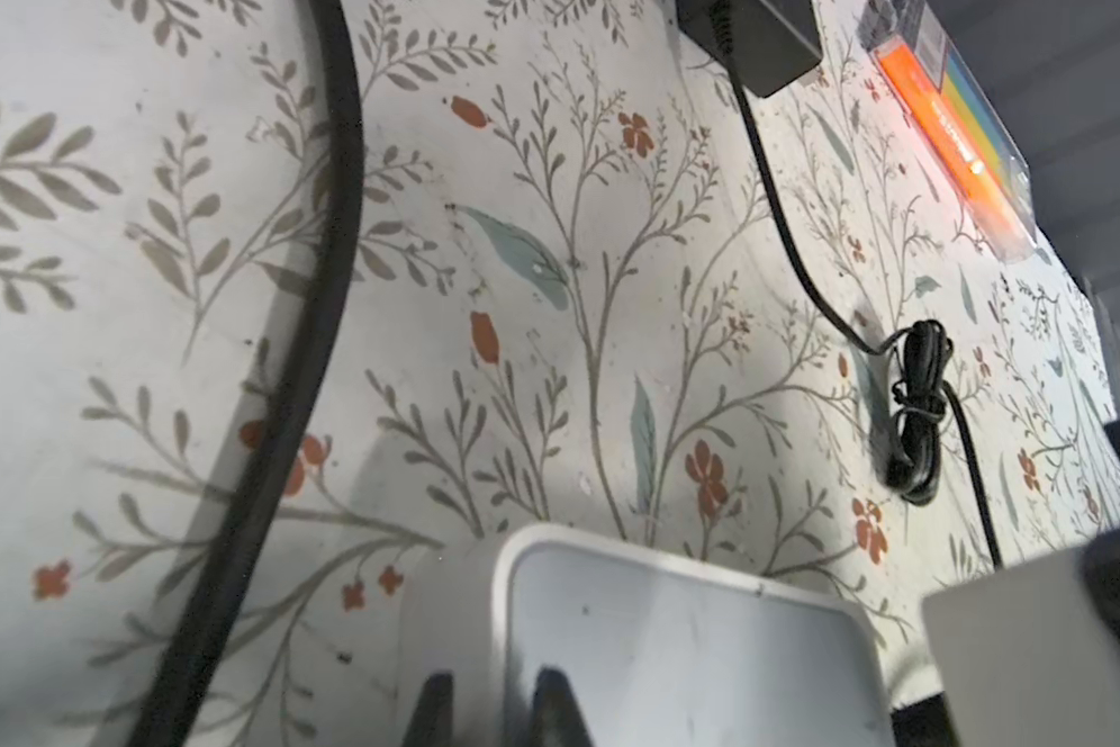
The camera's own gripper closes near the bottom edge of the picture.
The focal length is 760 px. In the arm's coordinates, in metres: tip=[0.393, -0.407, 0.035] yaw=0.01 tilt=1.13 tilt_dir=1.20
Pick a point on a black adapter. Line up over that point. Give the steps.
Black adapter: at (744, 7)
Where the gripper would land: (487, 724)
Offset right in the image ≈ 0.105 m
Offset up in the image ≈ 0.194 m
Image right, in the arm's axes = (cos(yaw), sin(yaw)) = (cos(0.01), sin(0.01)) = (1.000, 0.010)
Image up, in the arm's axes = (-sin(yaw), cos(yaw)) = (-0.010, 1.000)
Move = offset right × image right + offset up × image up = 0.105 × (1.000, 0.010) + 0.194 × (-0.010, 1.000) = (0.103, 0.195) m
Goal = tip + move = (0.393, -0.407) + (0.103, 0.195) = (0.496, -0.212) m
Distance to move = √(0.103² + 0.195²) = 0.221 m
Lined up to begin with (within 0.02 m)? 0.221 ≥ 0.02, so no
